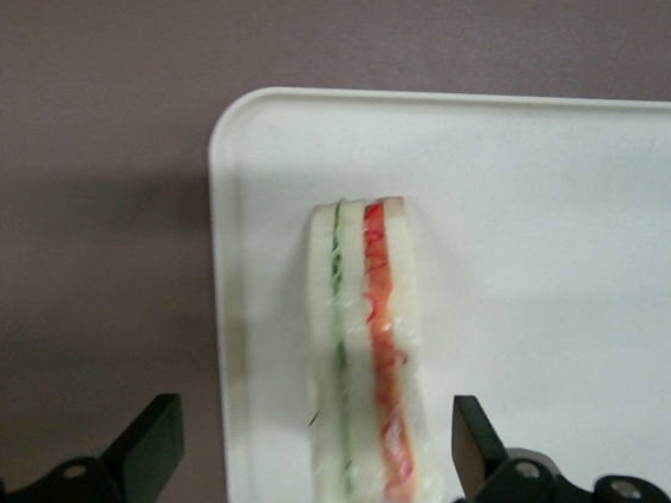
I'd like the distance from the camera to the spot at column 233, row 291. Report lengths in cm. Return JSON.
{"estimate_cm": 25.4}
Can you see a sandwich? Return JSON.
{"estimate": true}
Checking: how far is the spot at column 582, row 216 from my camera right now (cm)? Return JSON.
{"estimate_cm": 24.7}
need distance the spot at column 359, row 59 to the tray @ column 588, row 226
Report lengths in cm. Return JSON.
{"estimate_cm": 15.4}
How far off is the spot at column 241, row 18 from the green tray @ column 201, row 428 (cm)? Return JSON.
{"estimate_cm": null}
